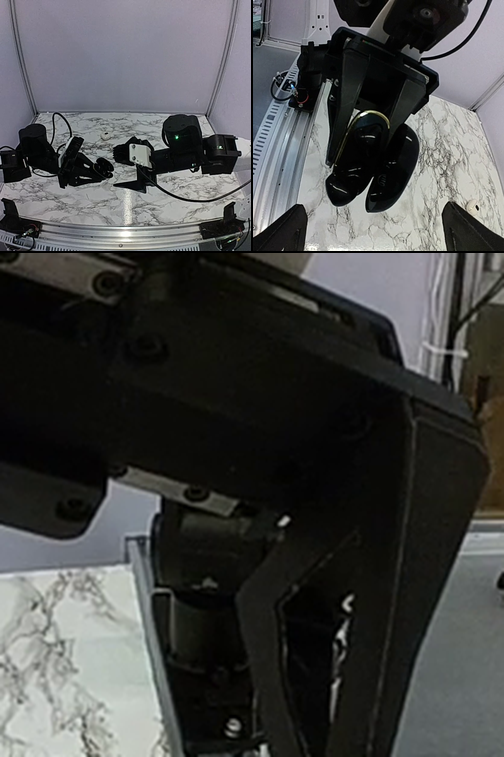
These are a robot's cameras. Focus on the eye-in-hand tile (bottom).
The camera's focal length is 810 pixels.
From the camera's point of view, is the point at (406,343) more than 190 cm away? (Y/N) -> N.
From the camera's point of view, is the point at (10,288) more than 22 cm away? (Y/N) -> N.
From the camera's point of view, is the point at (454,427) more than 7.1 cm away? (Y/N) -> Y.
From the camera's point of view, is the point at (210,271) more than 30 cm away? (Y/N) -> N.
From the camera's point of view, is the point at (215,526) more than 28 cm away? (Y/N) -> Y.
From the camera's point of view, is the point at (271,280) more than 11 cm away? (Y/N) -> Y.
